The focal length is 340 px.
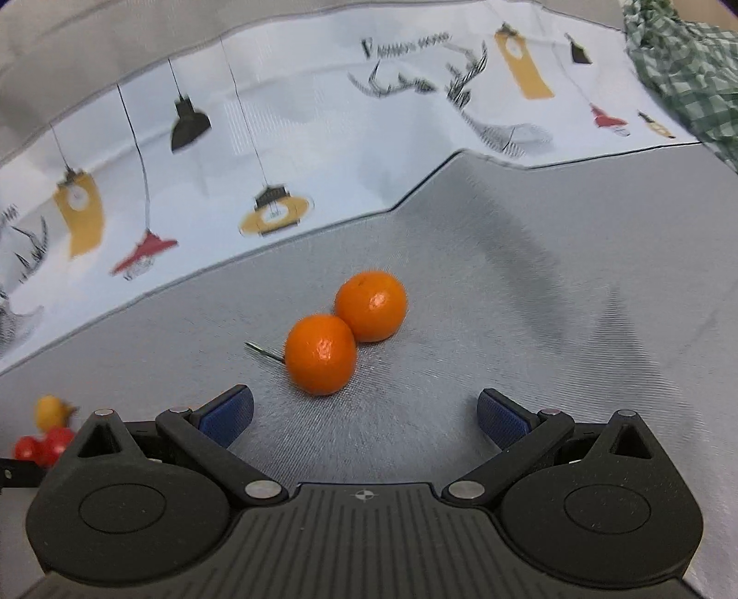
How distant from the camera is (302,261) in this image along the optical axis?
0.230 m

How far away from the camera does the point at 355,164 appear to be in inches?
11.89

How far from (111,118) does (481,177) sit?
403 mm

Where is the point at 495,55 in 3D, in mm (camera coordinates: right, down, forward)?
(169, -333, 340)

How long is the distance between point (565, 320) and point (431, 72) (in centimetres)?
35.3

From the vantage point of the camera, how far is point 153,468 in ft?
0.185

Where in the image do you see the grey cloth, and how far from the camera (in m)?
(531, 286), 0.178 m

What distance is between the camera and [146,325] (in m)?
0.214

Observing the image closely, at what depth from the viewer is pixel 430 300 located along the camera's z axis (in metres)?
0.190

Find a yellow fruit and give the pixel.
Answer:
[50,411]

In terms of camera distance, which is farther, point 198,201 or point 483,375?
point 198,201

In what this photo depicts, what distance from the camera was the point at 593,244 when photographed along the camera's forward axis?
0.635 ft

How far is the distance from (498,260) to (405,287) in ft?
0.194

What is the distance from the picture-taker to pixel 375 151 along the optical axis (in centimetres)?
30.2

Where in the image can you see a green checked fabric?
(687, 65)

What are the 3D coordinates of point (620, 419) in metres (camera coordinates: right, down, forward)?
(0.070, 0.031, 0.073)

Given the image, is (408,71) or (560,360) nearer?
(560,360)

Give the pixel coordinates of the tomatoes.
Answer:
(44, 445)

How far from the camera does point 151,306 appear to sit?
22.6 centimetres

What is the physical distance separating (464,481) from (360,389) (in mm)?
105

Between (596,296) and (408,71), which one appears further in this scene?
(408,71)
